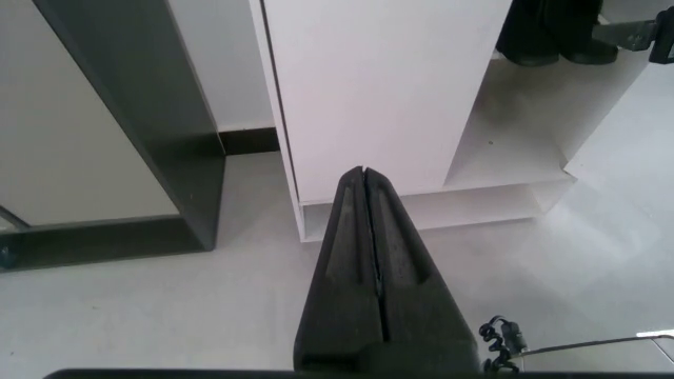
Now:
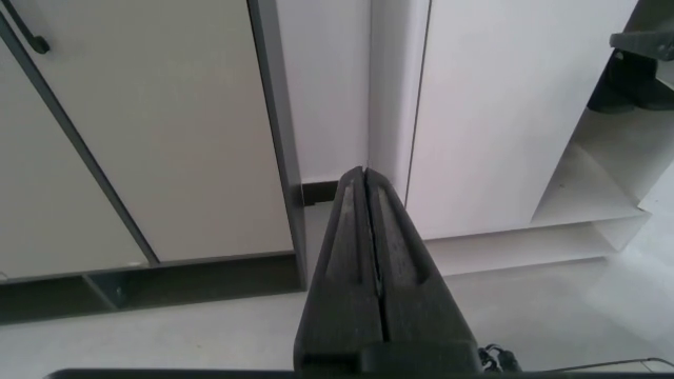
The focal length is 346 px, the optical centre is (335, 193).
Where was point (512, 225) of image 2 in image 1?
[424, 188]
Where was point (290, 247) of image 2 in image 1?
[174, 212]
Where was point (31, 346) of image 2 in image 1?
out of view
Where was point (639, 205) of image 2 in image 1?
[565, 168]
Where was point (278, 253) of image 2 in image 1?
[163, 216]
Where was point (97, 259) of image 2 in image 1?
out of view
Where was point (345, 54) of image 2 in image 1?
out of view
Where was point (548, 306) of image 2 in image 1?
[461, 270]
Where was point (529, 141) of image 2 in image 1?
[426, 99]
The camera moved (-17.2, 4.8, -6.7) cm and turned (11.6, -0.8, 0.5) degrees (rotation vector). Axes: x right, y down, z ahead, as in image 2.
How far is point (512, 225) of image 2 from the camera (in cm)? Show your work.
Same point in image 1: (424, 188)
Lens distortion: small
Corrected for the turn = (424, 188) rotated by (-11.6, 0.8, -0.5) degrees = (431, 258)
Parallax in x = 431 - 512 = -81 px
Pixels from centre = 431 - 335 = 96 px
Depth = (focal length · move right - pixels from centre · move ahead) / parallax = (346 · (-17.2) - 96 · (-6.7)) / (-81) = (-5951.2 - (-643.2)) / (-81) = -5308 / (-81) = 65.5 cm
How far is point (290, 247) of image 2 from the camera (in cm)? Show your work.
Same point in image 1: (174, 212)
Lens distortion: small
Corrected for the turn = (174, 212) rotated by (-11.6, 0.8, -0.5) degrees = (175, 285)
Parallax in x = 175 - 290 = -115 px
Pixels from centre = 175 - 335 = -160 px
Depth = (focal length · move right - pixels from centre · move ahead) / parallax = (346 · (-17.2) - (-160) · (-6.7)) / (-115) = (-5951.2 - 1072) / (-115) = -7023.2 / (-115) = 61.1 cm
